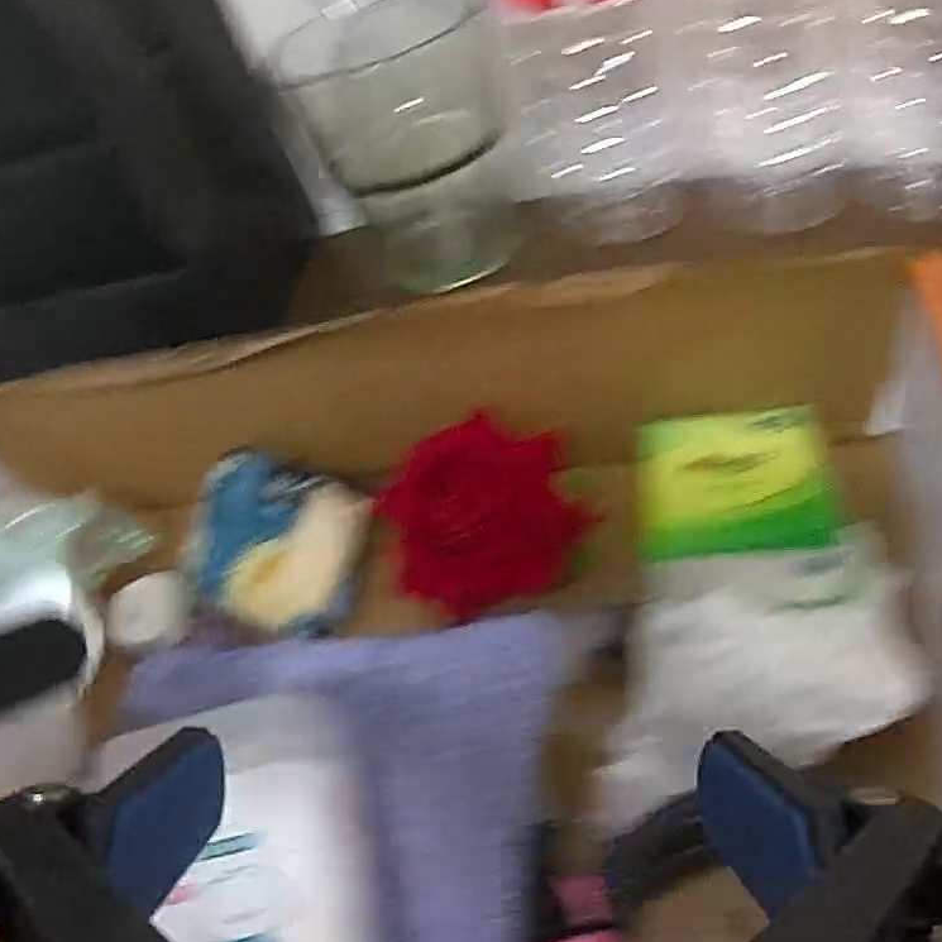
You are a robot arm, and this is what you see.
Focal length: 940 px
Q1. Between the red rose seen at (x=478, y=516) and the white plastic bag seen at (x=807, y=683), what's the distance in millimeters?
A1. Roughly 98 mm

